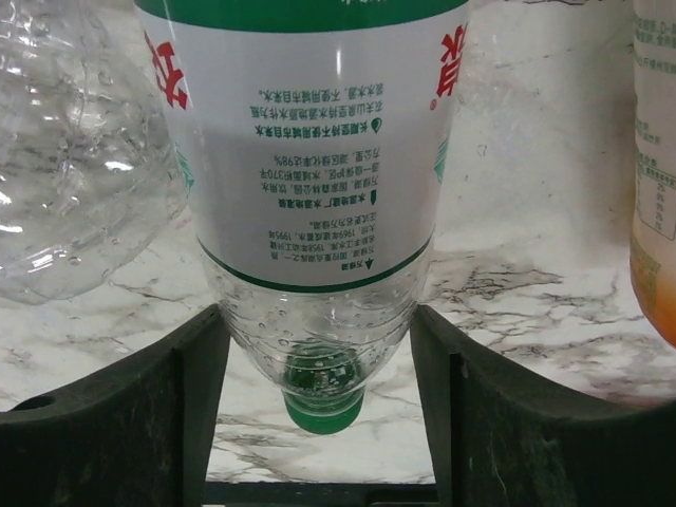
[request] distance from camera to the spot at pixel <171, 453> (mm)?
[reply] ~95 mm
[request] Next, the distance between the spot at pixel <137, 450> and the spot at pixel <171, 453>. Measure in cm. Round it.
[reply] ~2 cm
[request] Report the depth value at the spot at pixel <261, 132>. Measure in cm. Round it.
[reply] ~8 cm
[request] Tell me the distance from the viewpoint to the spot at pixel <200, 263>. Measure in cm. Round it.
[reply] ~18 cm
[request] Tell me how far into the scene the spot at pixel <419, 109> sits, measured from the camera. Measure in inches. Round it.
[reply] ~3 in
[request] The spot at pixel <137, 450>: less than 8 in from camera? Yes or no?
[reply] Yes
